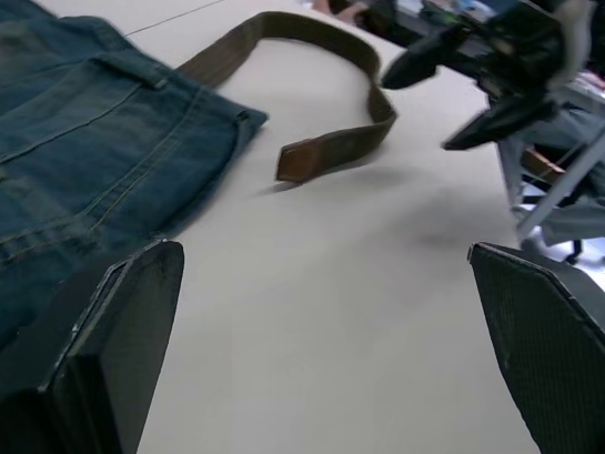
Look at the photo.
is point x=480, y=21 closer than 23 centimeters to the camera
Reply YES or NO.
NO
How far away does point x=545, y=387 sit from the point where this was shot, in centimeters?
7.2 centimeters
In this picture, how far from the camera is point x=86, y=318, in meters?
0.061 meters
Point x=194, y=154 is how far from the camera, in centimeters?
29.5 centimeters
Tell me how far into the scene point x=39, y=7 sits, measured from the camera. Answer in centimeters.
37.8 centimeters
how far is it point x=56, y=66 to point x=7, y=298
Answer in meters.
0.211 meters
